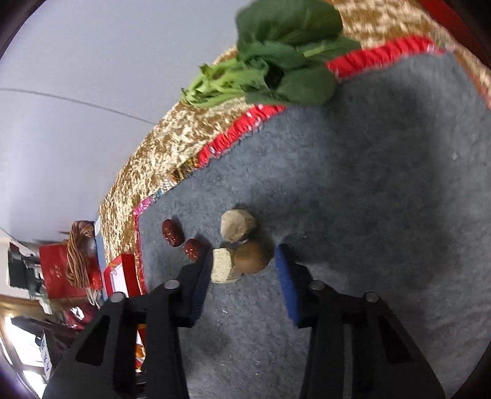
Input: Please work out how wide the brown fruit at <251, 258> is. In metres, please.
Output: 0.02 m.
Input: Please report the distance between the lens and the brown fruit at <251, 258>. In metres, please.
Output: 0.12 m.
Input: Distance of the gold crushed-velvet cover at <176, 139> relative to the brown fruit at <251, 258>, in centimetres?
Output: 17 cm.
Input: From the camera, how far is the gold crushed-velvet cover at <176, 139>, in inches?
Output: 8 in.
